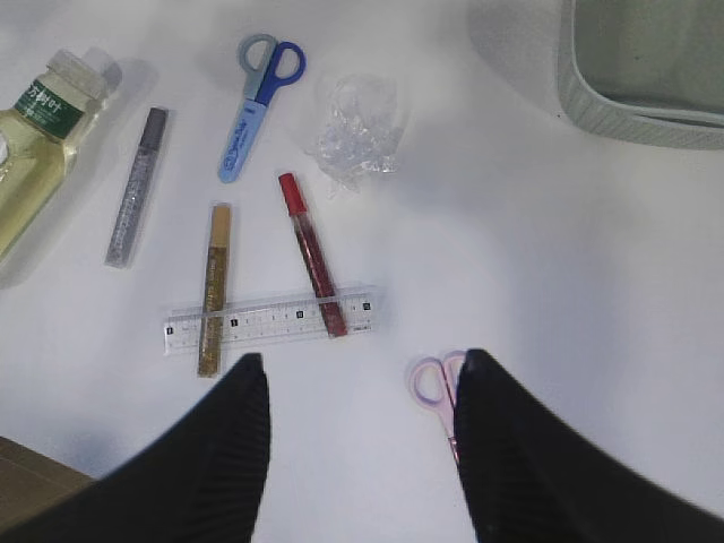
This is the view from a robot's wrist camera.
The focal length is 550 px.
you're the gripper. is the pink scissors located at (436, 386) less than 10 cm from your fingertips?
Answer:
No
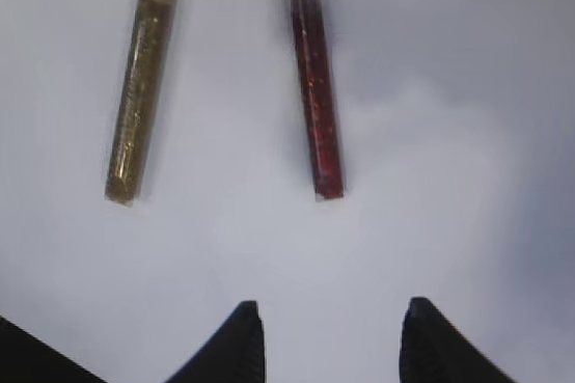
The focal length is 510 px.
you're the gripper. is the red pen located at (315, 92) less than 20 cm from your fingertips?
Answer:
Yes
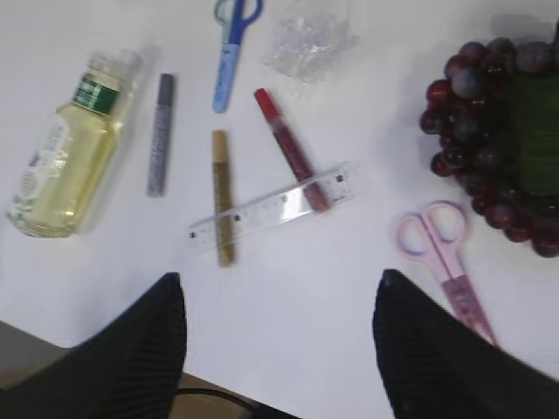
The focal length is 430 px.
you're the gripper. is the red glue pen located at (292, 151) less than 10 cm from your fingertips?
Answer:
No
